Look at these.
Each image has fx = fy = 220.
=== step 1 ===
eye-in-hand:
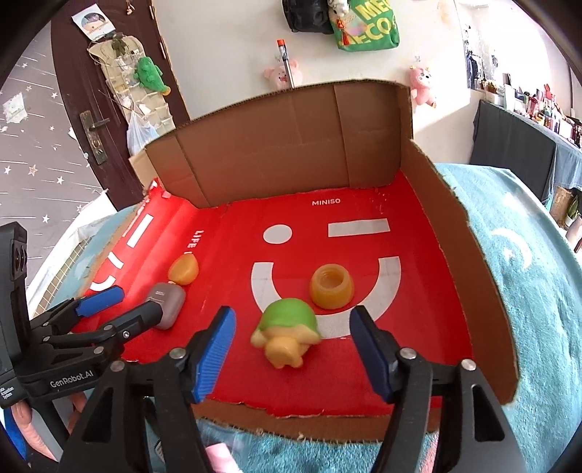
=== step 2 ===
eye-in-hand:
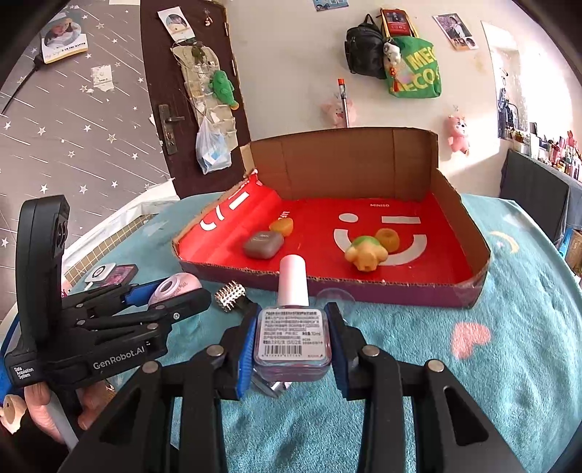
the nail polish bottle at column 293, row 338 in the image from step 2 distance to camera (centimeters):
9
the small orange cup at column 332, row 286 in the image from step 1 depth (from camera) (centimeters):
17
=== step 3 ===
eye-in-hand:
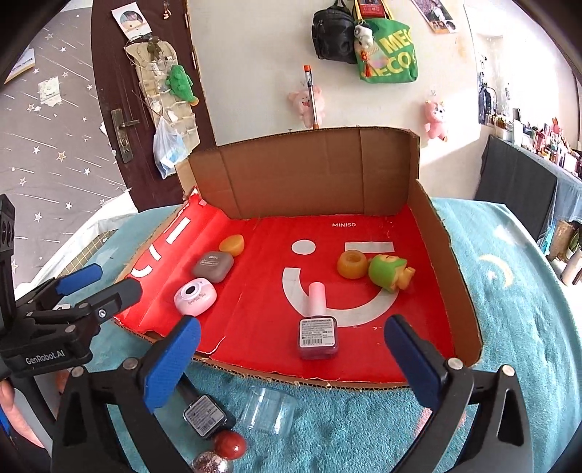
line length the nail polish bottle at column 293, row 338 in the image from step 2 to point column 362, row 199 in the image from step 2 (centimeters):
37
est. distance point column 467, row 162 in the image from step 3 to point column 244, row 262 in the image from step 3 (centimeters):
154
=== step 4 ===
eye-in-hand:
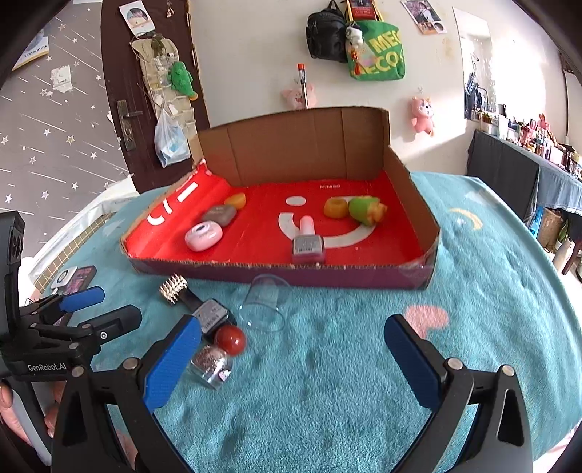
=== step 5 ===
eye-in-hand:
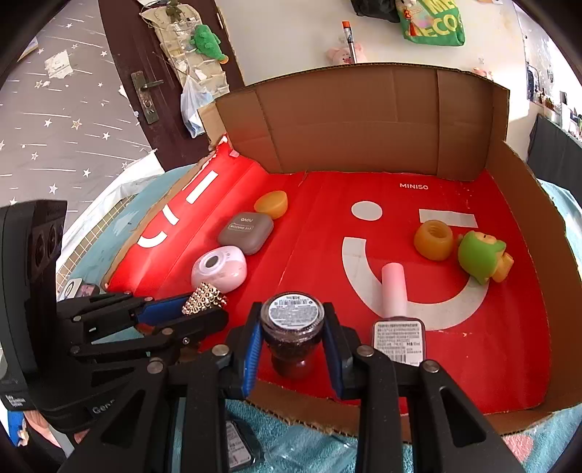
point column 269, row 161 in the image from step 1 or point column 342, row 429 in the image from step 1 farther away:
point column 269, row 161 in the image from step 1
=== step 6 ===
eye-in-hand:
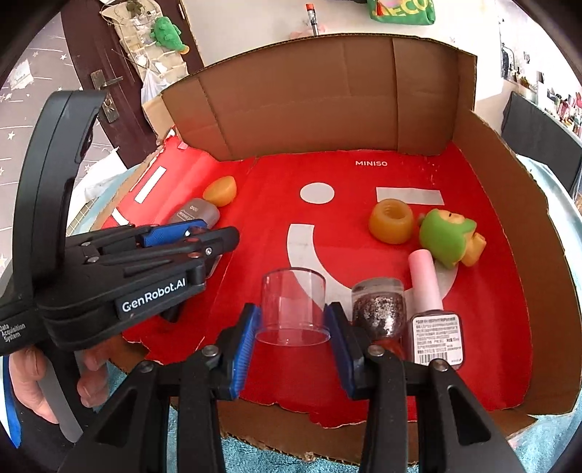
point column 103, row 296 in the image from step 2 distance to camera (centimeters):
14
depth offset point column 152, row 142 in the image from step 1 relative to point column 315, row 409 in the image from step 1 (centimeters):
14
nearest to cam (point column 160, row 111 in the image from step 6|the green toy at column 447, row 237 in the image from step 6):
green toy at column 447, row 237 in the image from step 6
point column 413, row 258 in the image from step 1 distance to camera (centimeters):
18
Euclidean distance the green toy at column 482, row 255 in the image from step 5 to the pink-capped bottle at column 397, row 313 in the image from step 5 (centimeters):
8
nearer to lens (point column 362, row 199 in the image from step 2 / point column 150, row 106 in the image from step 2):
point column 362, row 199 in the image from step 2
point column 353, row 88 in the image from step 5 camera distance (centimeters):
19
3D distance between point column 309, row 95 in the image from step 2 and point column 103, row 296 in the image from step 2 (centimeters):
148
